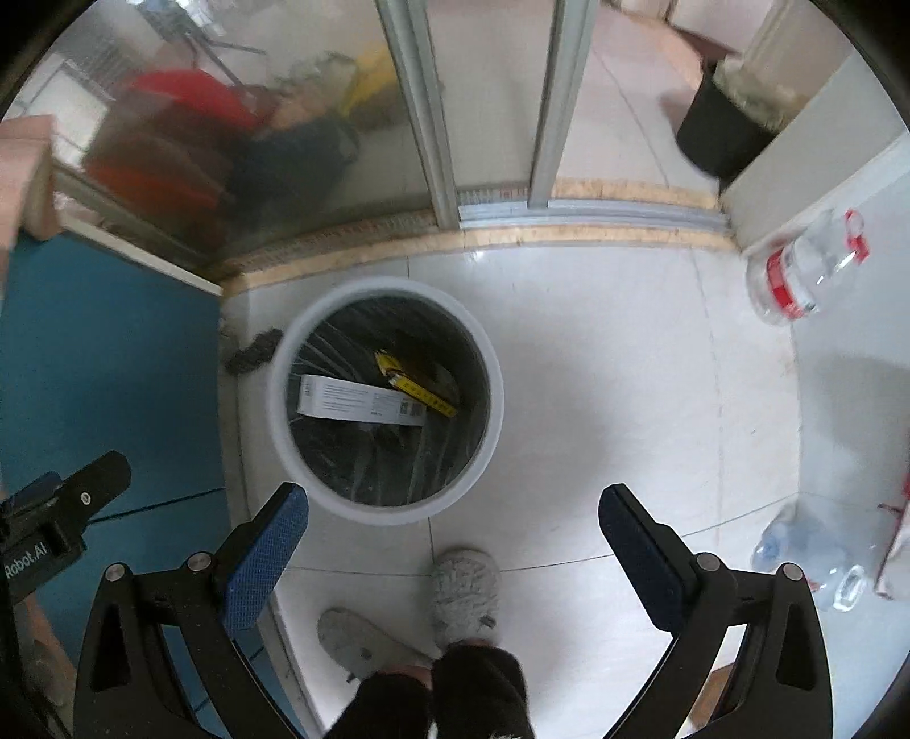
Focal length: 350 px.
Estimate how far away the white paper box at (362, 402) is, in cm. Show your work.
True span ≈ 4.1 cm
Edges: (359, 422), (365, 384)
Span in the image = √((365 - 359)² + (422 - 384)²) = 38 px
Depth = focal length · true span / span in the image = 350 · 4.1 / 38 = 37.8 cm
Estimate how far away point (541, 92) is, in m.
0.32
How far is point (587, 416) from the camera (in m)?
0.55
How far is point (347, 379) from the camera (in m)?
0.41
